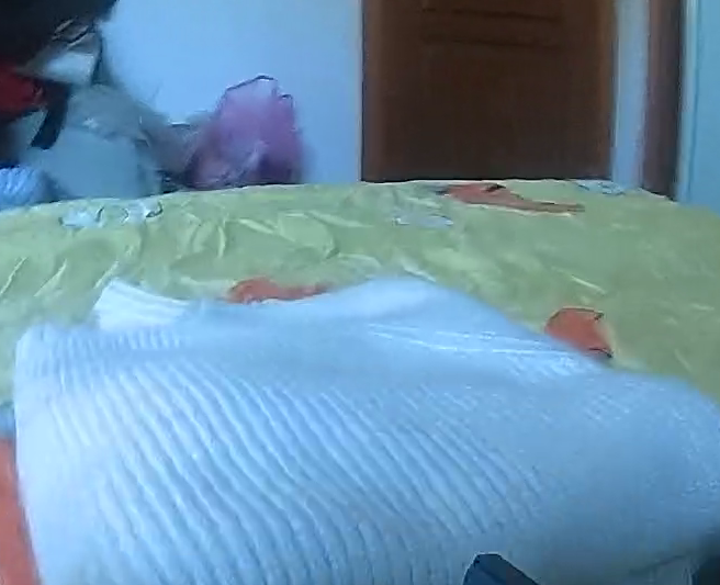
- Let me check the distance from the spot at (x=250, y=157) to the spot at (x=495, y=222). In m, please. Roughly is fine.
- 1.5m
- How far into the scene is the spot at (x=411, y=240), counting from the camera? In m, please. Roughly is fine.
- 0.7m
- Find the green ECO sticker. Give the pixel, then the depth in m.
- The camera can't see the green ECO sticker from here.
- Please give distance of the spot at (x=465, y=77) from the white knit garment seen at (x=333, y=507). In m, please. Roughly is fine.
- 2.5m
